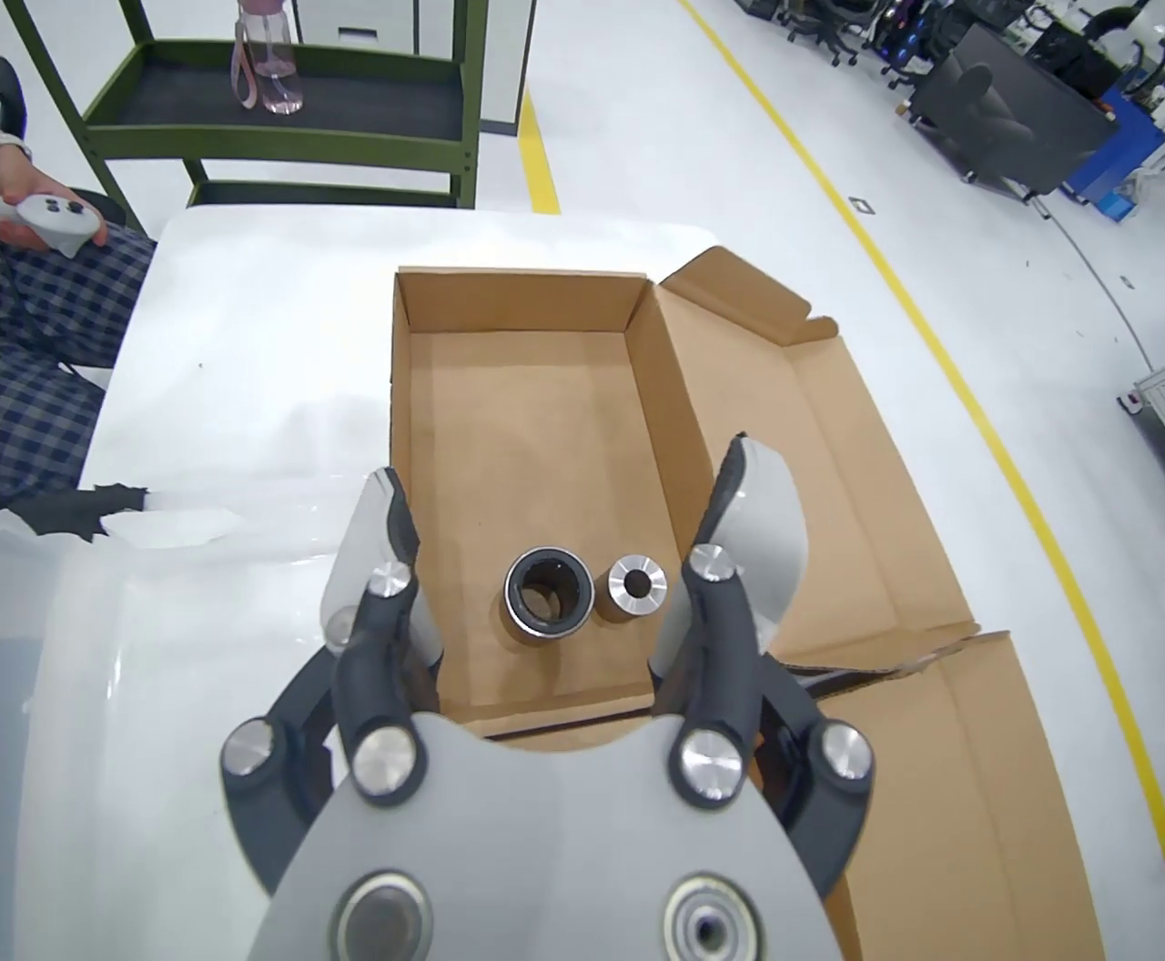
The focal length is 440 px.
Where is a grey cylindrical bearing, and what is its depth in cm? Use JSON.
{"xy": [548, 575], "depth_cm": 27.5}
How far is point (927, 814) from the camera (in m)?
0.260
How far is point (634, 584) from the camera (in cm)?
28.5
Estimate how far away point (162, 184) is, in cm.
120.8
